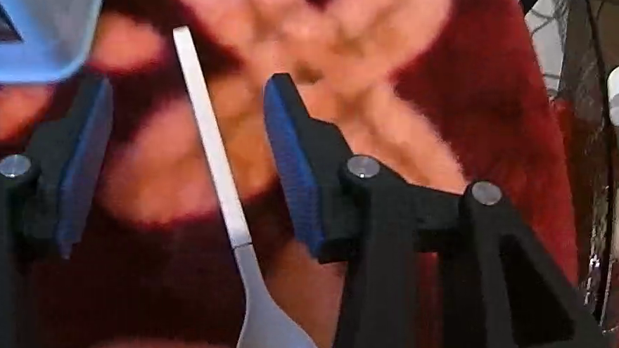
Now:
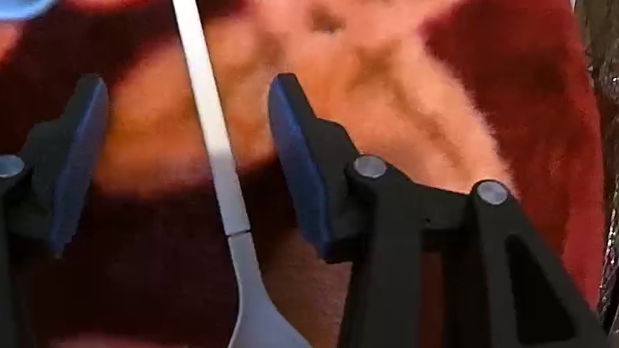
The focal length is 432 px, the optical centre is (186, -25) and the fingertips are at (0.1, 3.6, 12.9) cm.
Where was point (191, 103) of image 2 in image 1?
[199, 144]
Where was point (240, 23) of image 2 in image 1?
[237, 79]
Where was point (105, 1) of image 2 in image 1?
[122, 65]
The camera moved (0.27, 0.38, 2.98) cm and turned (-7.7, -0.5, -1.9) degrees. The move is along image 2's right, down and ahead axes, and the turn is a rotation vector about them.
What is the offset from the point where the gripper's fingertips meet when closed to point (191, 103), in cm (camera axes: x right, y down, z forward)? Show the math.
Match in image 1: (199, 144)
Lens distortion: too large to triangulate
Depth ≈ 12.1 cm
Right of the camera = (x - centre x) · depth / focal length = (191 - 186) · 12.1 / 432 = 0.1 cm
Down from the camera = (y - centre y) · depth / focal length = (103 - (-25)) · 12.1 / 432 = 3.6 cm
Offset = (right, down, depth) - fingertips = (0.1, 3.6, 12.1) - (0.1, 3.6, 12.9) = (0.0, 0.0, -0.8) cm
Between the fingers? yes
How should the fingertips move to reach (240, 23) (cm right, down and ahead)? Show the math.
Match in image 1: (237, 79)
Lens distortion: small
With the camera's turn undone = (237, 79) rotated by (7.7, 0.5, 1.9) degrees = (237, 21)
Disparity in x = 237 - 240 = -3 px, too small to triangulate
Depth ≈ 13.5 cm
Right of the camera = (x - centre x) · depth / focal length = (240 - 186) · 13.5 / 432 = 1.7 cm
Down from the camera = (y - centre y) · depth / focal length = (23 - (-25)) · 13.5 / 432 = 1.5 cm
Offset = (right, down, depth) - fingertips = (1.7, 1.5, 13.5) - (0.1, 3.6, 12.9) = (1.6, -2.1, 0.6) cm
Between the fingers? no
